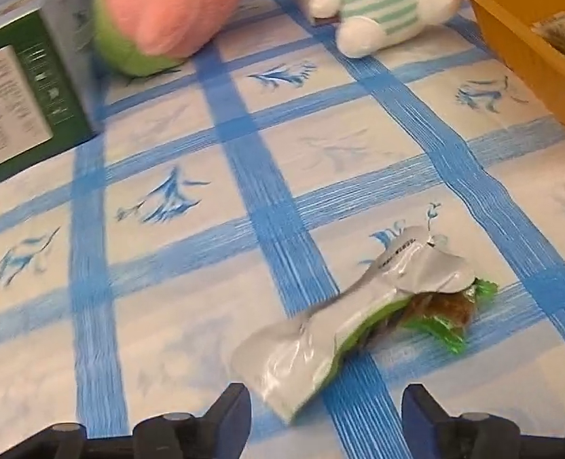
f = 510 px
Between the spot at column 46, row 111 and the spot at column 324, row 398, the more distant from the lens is the spot at column 46, row 111.
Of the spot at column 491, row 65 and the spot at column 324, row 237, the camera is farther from the spot at column 491, row 65.
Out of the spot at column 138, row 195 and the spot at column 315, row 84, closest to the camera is the spot at column 138, row 195.
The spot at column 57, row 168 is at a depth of 39.9 cm.
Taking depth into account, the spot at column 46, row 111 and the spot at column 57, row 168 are 5.0 cm apart.
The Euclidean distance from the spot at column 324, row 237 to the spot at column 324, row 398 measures 9.7 cm.
